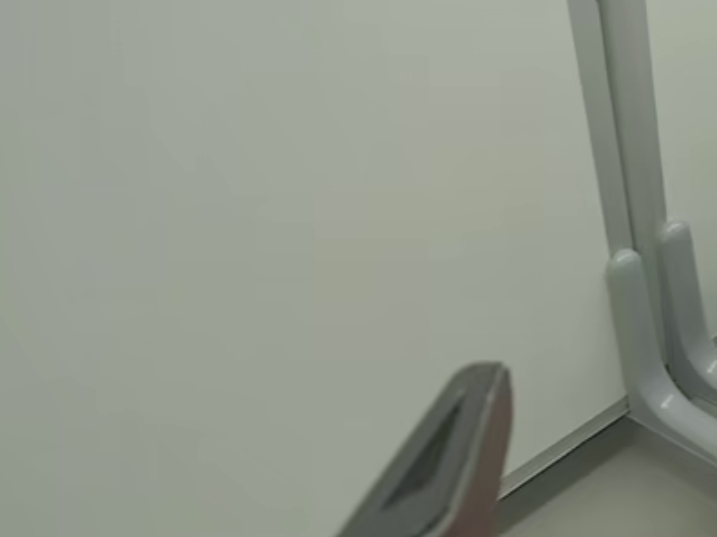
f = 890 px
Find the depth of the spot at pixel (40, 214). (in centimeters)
58.0 cm.
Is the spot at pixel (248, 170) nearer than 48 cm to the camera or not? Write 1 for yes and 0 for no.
0
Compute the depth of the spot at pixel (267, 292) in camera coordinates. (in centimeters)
65.3 cm.
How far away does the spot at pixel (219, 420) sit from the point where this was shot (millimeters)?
664 mm.
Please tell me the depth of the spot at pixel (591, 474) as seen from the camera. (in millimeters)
866 mm.
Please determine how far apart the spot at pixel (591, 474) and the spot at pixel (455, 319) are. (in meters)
0.263 m.
